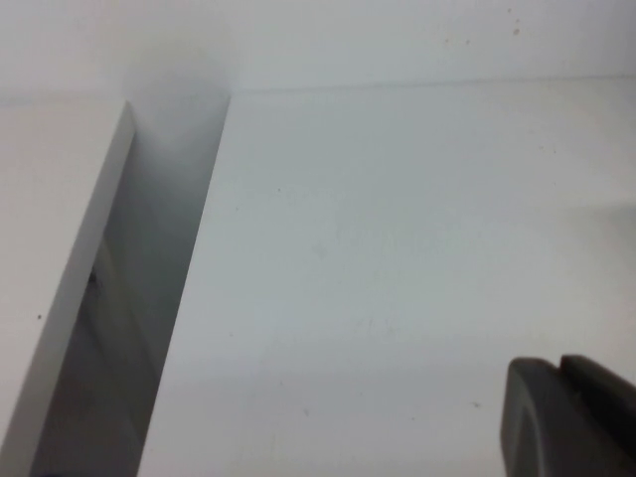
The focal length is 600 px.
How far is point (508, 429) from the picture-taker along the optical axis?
4.42 inches

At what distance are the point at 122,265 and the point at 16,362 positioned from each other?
406 millimetres

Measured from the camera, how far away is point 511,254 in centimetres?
41.1

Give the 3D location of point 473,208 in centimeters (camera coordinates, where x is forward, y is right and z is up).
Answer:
(45.3, 12.0, 2.9)

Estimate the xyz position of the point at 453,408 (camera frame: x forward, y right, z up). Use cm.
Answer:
(31.9, 7.4, -8.6)

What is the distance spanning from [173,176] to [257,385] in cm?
39.3

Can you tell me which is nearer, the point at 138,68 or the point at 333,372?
the point at 333,372

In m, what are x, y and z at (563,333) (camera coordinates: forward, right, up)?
(0.356, 0.147, -0.051)

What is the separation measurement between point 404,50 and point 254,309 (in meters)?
0.33

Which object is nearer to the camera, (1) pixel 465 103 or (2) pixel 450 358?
(2) pixel 450 358

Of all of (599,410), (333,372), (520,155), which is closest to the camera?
(599,410)

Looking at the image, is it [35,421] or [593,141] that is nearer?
[35,421]

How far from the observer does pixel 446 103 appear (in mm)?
585

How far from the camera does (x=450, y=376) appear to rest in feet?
1.10

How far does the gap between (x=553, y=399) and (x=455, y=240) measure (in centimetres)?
34.0

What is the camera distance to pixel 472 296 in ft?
1.25

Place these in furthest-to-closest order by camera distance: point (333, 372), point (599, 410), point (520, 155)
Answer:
point (520, 155), point (333, 372), point (599, 410)

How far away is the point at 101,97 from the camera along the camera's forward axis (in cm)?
61.3

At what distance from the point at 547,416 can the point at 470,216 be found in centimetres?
37.0

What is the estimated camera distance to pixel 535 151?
1.675ft

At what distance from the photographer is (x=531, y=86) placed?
602 millimetres

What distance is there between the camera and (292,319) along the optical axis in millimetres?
373

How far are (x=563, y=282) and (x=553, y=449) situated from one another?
1.098 feet
